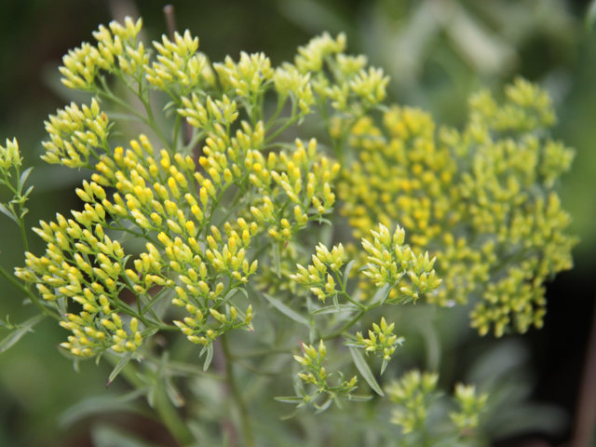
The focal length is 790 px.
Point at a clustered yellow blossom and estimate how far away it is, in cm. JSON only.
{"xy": [470, 200], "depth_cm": 23.5}
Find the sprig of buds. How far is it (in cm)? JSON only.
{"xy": [319, 381], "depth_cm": 18.2}
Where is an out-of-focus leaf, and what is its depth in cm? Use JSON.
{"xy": [95, 409], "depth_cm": 23.0}
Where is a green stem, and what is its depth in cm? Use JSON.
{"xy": [23, 234], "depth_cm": 18.4}
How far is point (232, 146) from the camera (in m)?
0.20
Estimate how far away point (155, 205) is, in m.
0.18
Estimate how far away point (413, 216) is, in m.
0.23
